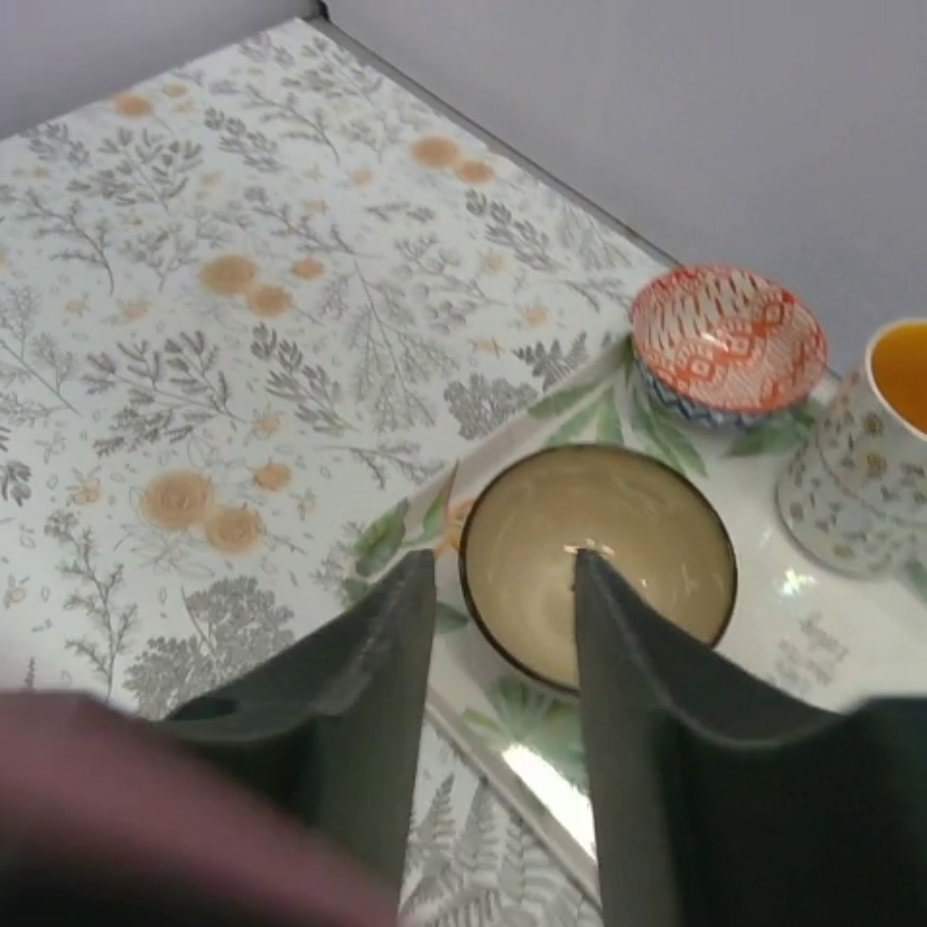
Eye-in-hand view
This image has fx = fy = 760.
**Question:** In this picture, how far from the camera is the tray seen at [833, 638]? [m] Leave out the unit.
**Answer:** 0.408

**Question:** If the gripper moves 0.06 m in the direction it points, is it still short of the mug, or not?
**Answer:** Yes.

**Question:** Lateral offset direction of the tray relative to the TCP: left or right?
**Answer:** right

